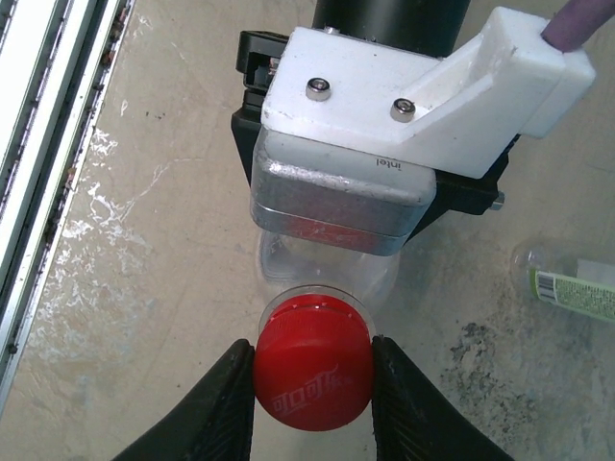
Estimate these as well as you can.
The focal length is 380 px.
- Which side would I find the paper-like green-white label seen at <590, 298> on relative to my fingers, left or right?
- right
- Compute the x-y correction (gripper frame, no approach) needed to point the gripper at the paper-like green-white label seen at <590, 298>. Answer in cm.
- right: 23.3 centimeters; down: 12.4 centimeters
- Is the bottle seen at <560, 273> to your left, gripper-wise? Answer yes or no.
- no
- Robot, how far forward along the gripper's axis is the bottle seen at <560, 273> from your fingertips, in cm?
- 21.8 centimeters
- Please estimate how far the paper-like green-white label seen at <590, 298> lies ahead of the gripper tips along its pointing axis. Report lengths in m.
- 0.183 meters
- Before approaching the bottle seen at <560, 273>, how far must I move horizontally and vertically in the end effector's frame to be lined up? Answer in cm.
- right: 22.8 centimeters; down: 12.2 centimeters
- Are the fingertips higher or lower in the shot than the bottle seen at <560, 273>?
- lower
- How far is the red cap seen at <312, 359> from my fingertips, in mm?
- 8 millimeters
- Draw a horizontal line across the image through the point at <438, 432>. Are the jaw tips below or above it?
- above
